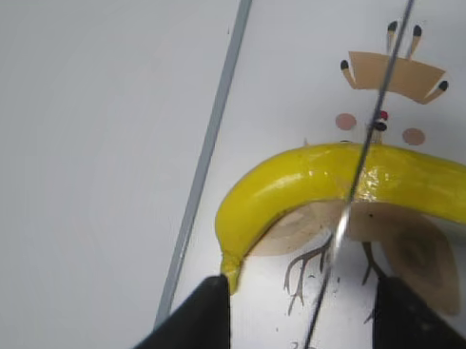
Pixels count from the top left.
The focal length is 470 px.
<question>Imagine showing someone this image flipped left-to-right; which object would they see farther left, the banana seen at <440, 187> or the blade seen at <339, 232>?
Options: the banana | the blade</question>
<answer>the banana</answer>
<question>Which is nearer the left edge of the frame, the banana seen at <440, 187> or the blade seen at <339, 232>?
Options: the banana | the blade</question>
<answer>the blade</answer>
